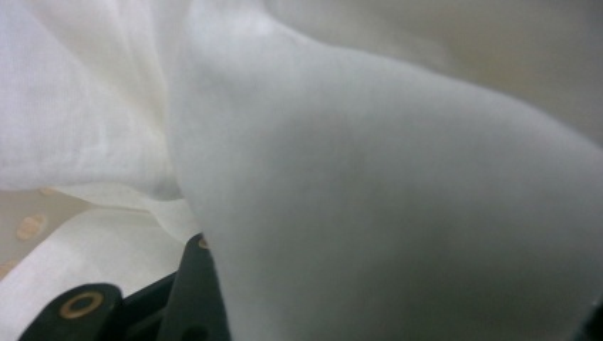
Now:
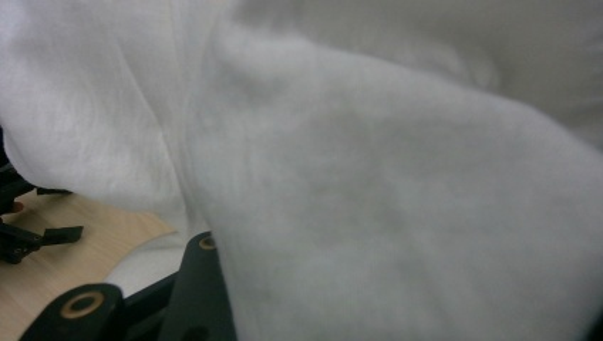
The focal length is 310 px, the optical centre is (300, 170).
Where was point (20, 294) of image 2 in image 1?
out of view
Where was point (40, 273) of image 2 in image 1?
out of view
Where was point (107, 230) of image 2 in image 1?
out of view
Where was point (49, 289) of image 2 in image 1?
out of view
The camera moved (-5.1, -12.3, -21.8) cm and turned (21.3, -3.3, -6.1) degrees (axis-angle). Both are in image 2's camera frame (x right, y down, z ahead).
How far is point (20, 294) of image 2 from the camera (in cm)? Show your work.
In image 1: out of view, so can't triangulate
Estimated depth ≈ 36.5 cm
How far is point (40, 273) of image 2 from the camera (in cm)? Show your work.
In image 1: out of view, so can't triangulate
Estimated depth ≈ 37.9 cm
